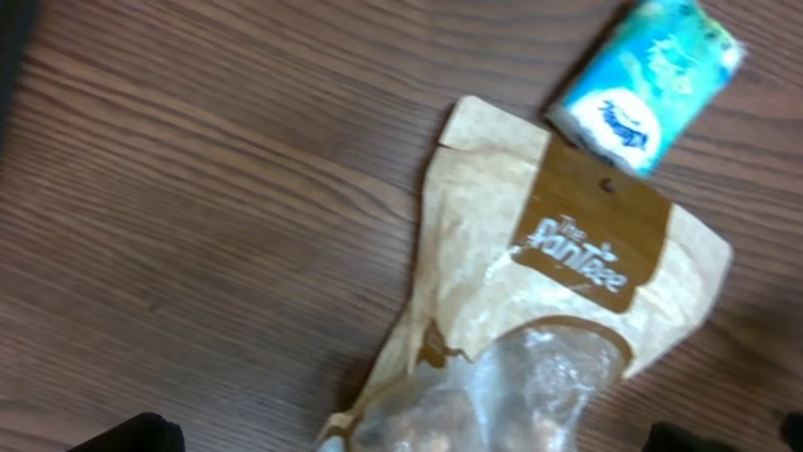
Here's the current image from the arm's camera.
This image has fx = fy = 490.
Is the gripper's right side, from the camera's view, the side facing the mint-green packet at (x=669, y=59)?
yes
Starting at the middle of the photo, does the path to the mint-green packet at (x=669, y=59) head away from or towards the right border?
towards
